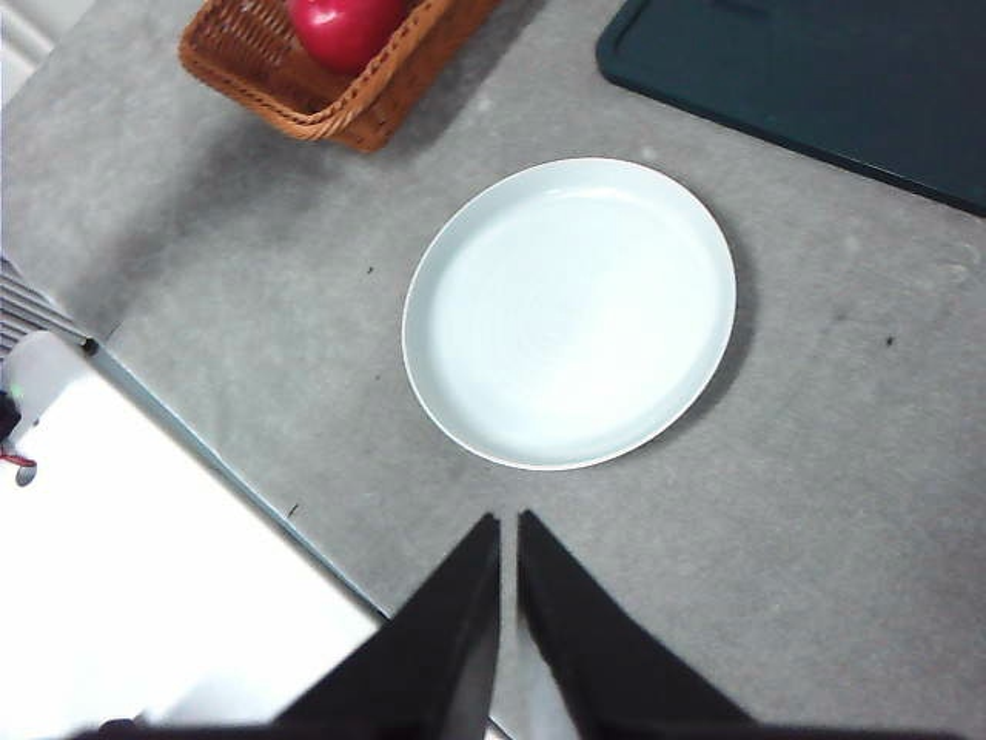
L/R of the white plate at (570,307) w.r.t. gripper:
right
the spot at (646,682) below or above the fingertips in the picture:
below
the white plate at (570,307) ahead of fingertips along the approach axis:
0.272 meters
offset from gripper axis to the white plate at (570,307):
right by 0.037 meters, down by 0.038 meters
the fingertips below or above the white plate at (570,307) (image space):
below
